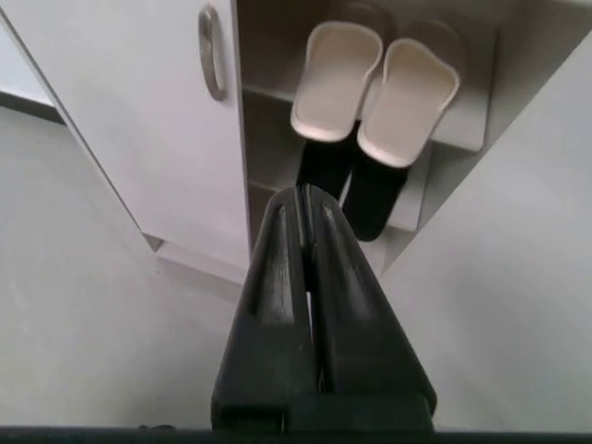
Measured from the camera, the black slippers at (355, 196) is 735 millimetres away.
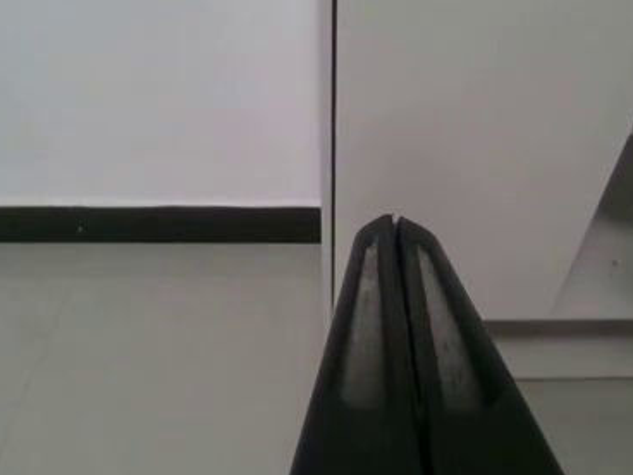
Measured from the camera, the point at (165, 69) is 824 millimetres away.
